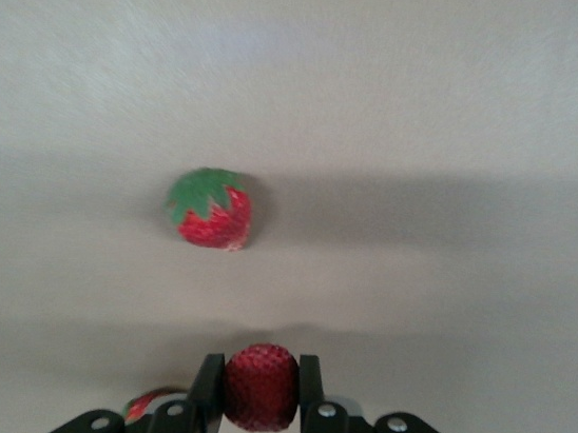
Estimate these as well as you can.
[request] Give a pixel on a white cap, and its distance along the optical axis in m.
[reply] not found
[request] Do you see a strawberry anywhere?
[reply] yes
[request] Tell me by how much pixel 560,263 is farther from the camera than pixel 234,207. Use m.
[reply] 0.034 m
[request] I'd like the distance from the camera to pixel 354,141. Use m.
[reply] 0.167 m
